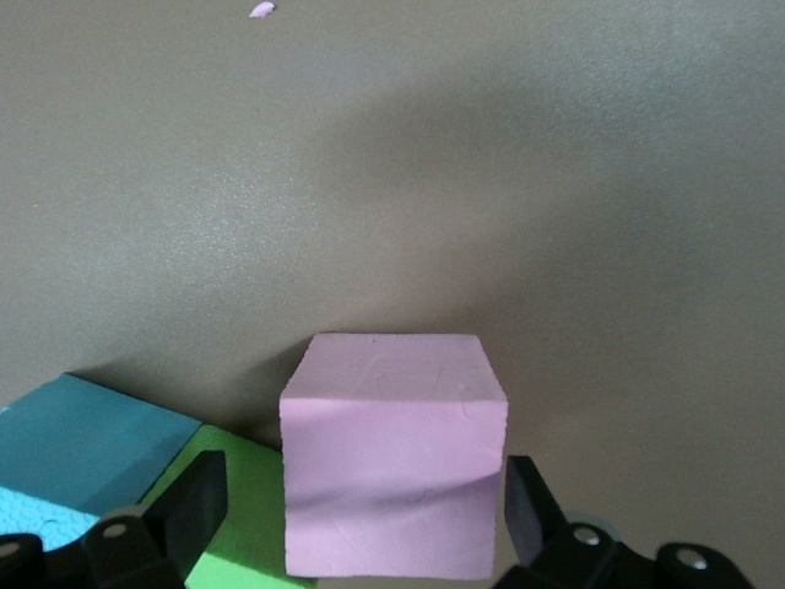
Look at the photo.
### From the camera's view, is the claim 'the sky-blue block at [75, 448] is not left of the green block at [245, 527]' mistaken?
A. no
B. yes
B

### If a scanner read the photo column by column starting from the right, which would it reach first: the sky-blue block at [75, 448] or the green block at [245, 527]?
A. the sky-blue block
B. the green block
B

